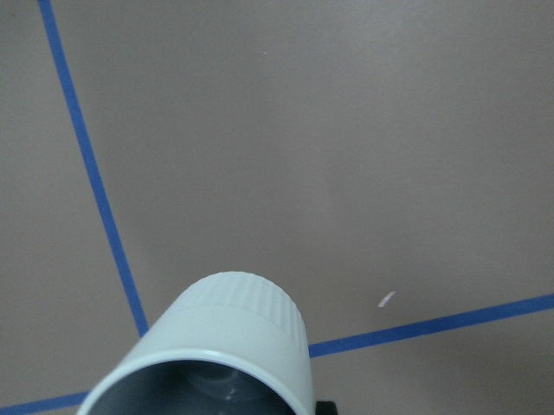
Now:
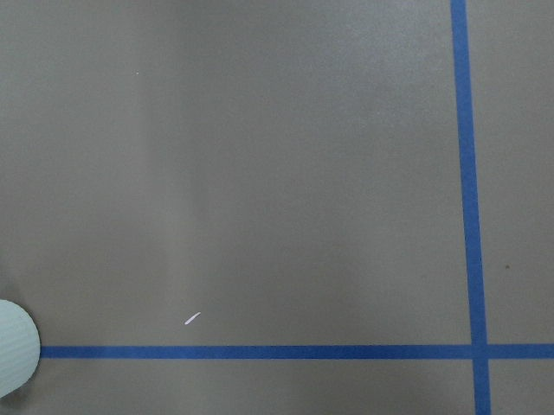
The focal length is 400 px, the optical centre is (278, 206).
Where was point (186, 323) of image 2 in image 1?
[380, 306]
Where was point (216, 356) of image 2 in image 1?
[418, 332]
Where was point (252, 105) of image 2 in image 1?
[406, 61]
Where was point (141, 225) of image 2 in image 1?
[306, 214]
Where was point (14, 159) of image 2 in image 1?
[145, 174]
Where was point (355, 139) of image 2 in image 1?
[530, 74]
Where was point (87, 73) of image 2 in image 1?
[208, 65]
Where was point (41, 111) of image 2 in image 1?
[163, 117]
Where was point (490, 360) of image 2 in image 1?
out of view
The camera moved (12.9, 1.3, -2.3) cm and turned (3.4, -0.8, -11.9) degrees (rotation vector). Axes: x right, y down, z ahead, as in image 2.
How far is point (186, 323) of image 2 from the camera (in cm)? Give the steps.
Match in image 1: (380, 306)
Lens distortion: small
Without the rotation = (380, 306) rotated by (-3.4, 0.8, 11.9) degrees = (362, 352)
Shift in x = 362 − 186 = 176 px
Pixels from centre = 362 − 278 = 84 px
Depth = (focal length × move right − pixels from centre × move ahead) ÷ shift = (400 × 12.9 − 84 × (-2.3)) ÷ 176 = (5160 − (-193.2)) ÷ 176 = 5353.2 ÷ 176 = 30.4 cm
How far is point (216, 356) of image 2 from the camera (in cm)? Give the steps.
Match in image 1: (418, 332)
Lens distortion: small
Without the rotation = (418, 332) rotated by (-3.4, 0.8, 11.9) degrees = (395, 387)
Shift in x = 395 − 216 = 179 px
Pixels from centre = 395 − 278 = 117 px
Depth = (focal length × move right − pixels from centre × move ahead) ÷ shift = (400 × 12.9 − 117 × (-2.3)) ÷ 179 = (5160 − (-269.1)) ÷ 179 = 5429.1 ÷ 179 = 30.3 cm
